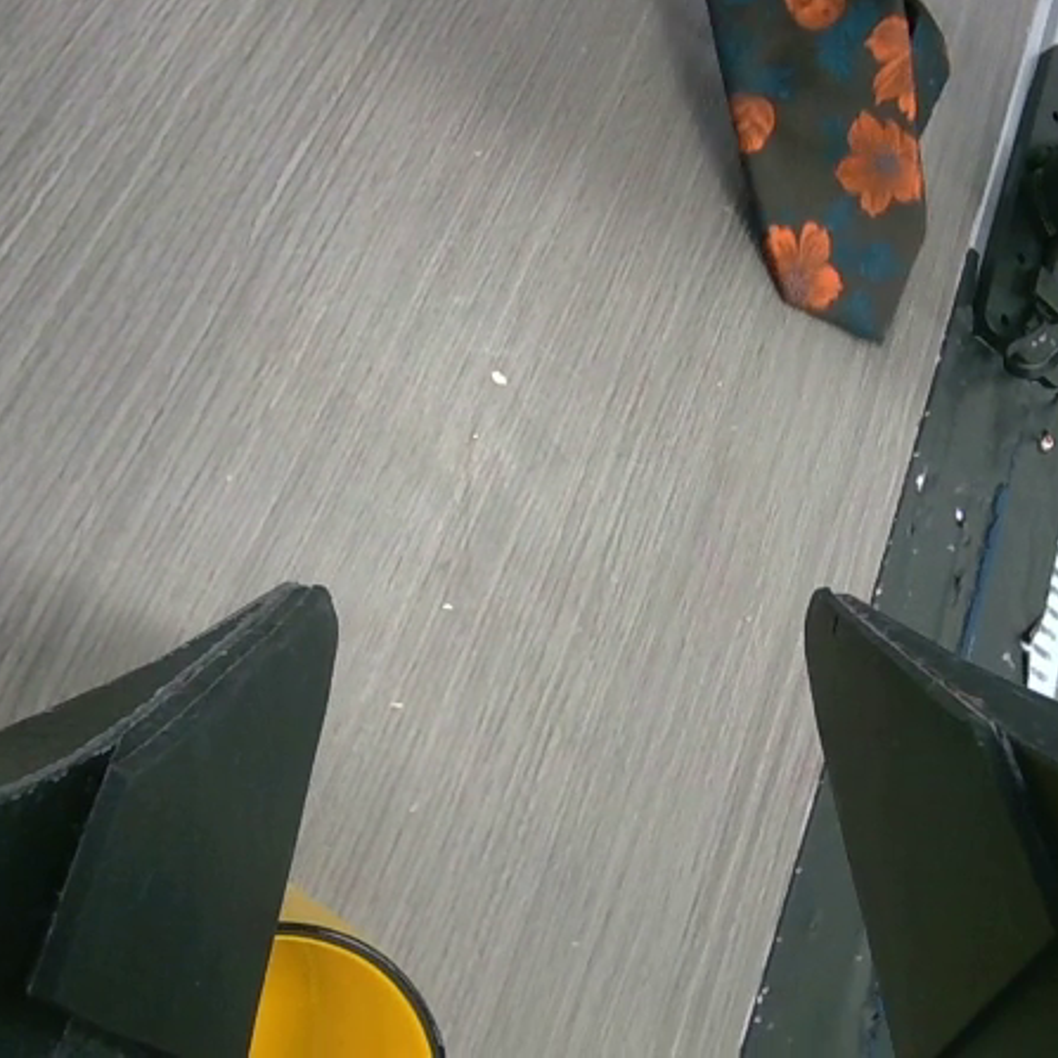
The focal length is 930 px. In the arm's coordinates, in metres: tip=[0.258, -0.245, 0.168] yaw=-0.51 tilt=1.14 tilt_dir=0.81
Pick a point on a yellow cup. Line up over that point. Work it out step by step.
Yellow cup: pixel (337, 1000)
Where the gripper would land: (332, 642)
Gap right in the picture ≈ -0.001 m
Gap up in the picture ≈ -0.094 m
Picture right, in the arm's axes = (cos(yaw), sin(yaw)) = (cos(-0.51), sin(-0.51)) = (0.873, -0.488)
Picture up, in the arm's axes = (-sin(yaw), cos(yaw)) = (0.488, 0.873)
Move = gap right × picture right + gap up × picture up = -0.001 × (0.873, -0.488) + (-0.094) × (0.488, 0.873) = (-0.047, -0.082) m
Target = tip + move = (0.258, -0.245) + (-0.047, -0.082) = (0.211, -0.327) m
Distance to move = √((-0.047)² + (-0.082)²) = 0.095 m
Already lined up (within 0.02 m)? 0.095 ≥ 0.02, so no
